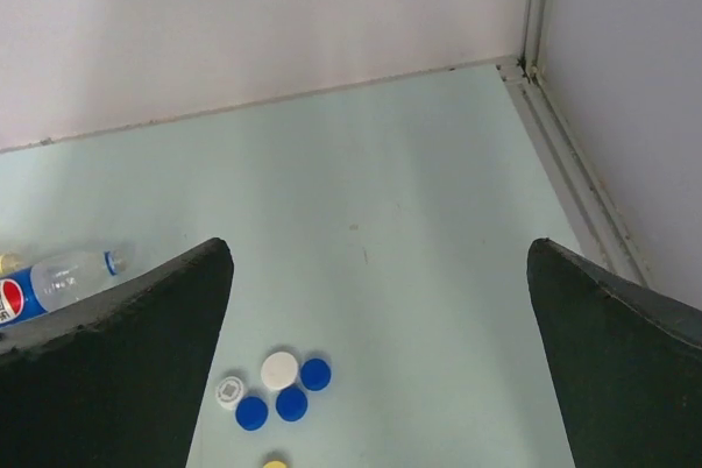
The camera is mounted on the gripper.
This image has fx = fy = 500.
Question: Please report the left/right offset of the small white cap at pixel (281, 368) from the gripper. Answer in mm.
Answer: Left 99 millimeters.

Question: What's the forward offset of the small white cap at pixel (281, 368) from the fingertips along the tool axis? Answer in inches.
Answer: ~4.0 inches.

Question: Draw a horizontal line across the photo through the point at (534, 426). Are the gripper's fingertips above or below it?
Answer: Above.

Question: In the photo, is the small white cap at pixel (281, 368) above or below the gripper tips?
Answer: Below.

